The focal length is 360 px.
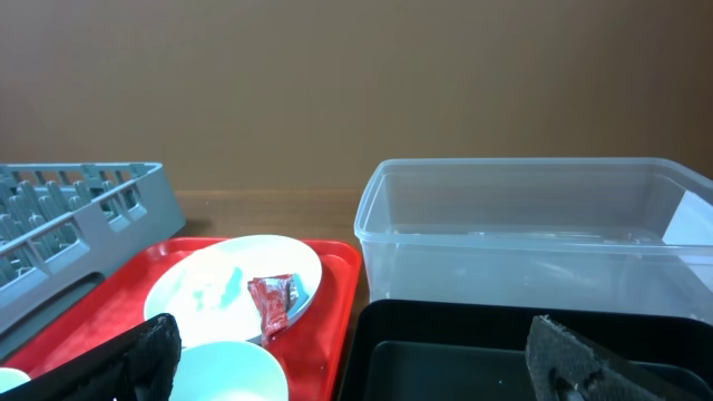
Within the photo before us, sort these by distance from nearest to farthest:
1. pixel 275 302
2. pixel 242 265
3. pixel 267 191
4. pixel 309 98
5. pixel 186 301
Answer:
pixel 275 302, pixel 186 301, pixel 242 265, pixel 309 98, pixel 267 191

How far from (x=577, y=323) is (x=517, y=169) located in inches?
7.41

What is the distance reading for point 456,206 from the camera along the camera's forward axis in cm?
45.3

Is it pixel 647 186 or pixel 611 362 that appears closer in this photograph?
pixel 611 362

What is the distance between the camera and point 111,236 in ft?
1.46

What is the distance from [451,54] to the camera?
0.53m

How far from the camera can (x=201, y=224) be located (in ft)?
1.86

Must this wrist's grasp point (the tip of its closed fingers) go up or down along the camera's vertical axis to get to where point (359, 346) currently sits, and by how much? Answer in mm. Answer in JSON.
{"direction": "down", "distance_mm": 84}

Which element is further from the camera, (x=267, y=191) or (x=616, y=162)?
(x=267, y=191)

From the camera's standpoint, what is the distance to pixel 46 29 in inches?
24.02

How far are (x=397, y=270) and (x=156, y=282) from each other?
0.27 metres

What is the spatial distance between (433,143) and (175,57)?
450 millimetres

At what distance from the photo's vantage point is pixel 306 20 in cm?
53.9

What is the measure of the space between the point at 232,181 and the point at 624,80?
64.8 cm

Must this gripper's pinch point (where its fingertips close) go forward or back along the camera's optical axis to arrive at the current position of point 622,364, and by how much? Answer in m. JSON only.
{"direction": "back", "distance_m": 0.029}

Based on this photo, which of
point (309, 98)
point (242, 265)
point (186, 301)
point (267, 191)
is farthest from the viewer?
point (267, 191)

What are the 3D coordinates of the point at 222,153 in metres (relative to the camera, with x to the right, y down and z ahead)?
(-0.239, -0.085, 0.660)

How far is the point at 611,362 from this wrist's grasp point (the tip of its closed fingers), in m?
0.06

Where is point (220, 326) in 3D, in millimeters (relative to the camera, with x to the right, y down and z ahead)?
(-131, 125, 355)

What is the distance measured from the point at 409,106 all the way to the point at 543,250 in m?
0.36

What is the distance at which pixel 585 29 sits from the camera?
48.6cm

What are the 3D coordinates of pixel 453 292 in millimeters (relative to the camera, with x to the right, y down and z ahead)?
(85, 78, 304)

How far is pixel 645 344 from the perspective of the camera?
277mm

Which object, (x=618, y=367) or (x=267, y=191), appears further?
(x=267, y=191)

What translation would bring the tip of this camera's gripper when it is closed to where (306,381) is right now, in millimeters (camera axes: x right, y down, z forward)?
(-38, 114, 200)

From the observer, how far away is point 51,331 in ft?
1.17

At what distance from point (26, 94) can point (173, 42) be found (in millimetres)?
337
